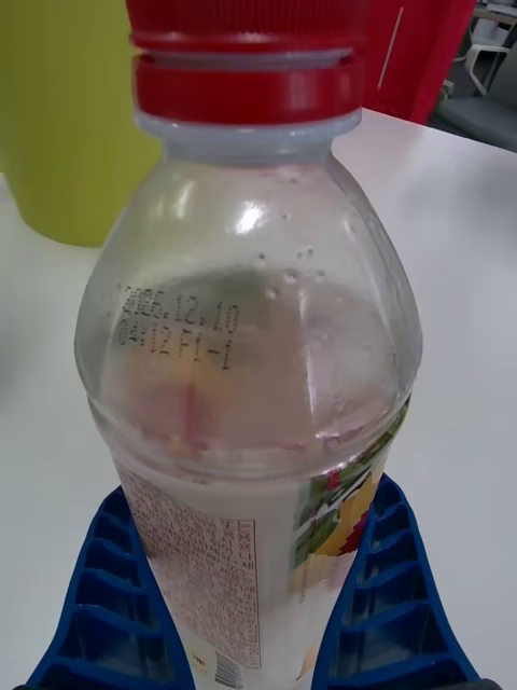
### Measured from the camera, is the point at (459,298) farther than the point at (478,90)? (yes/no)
no

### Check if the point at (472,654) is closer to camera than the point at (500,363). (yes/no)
yes

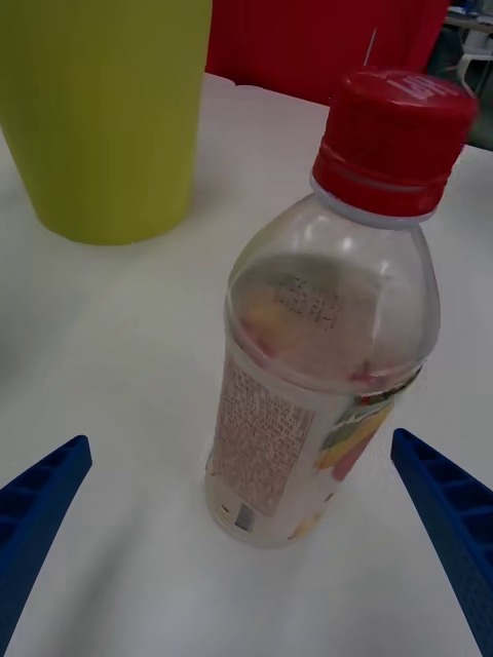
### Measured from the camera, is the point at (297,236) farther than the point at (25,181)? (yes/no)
no

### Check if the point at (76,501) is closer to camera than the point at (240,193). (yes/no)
yes

